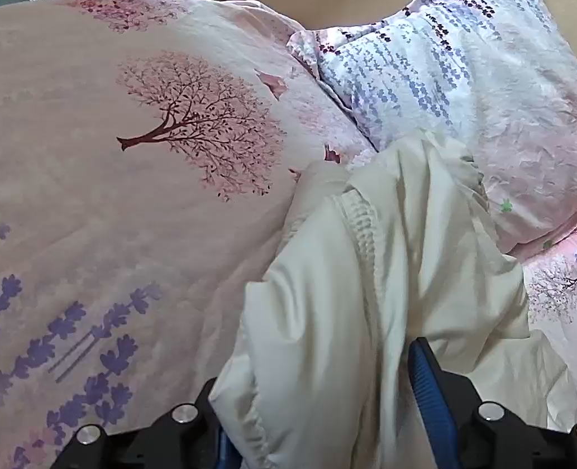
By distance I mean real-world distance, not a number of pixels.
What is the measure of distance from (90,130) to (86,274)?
0.237ft

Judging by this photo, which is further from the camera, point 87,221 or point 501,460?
point 87,221

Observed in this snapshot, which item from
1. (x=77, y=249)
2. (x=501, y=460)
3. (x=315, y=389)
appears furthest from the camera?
(x=77, y=249)

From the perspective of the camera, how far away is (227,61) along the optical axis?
10.49 inches

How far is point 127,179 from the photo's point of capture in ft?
0.487

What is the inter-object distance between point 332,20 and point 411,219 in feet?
1.808

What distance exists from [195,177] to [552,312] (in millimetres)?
612

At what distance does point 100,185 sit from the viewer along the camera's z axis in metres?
0.135

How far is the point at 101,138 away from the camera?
145mm

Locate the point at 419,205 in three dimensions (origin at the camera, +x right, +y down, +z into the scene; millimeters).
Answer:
(53, -12, 134)

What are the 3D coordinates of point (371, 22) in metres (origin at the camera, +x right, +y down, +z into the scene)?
(0.128, -0.373, 0.505)

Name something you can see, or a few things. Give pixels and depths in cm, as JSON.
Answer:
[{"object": "pink floral duvet", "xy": [90, 151], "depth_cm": 13.8}, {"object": "jacket", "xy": [342, 290], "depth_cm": 10.2}]

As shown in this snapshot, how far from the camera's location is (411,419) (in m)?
0.107

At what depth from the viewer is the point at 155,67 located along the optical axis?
19.4 cm

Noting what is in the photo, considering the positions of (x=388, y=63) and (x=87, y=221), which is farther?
(x=388, y=63)

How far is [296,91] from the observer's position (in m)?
0.345

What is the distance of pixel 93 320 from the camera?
109mm

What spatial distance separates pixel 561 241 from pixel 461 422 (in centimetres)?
61.2
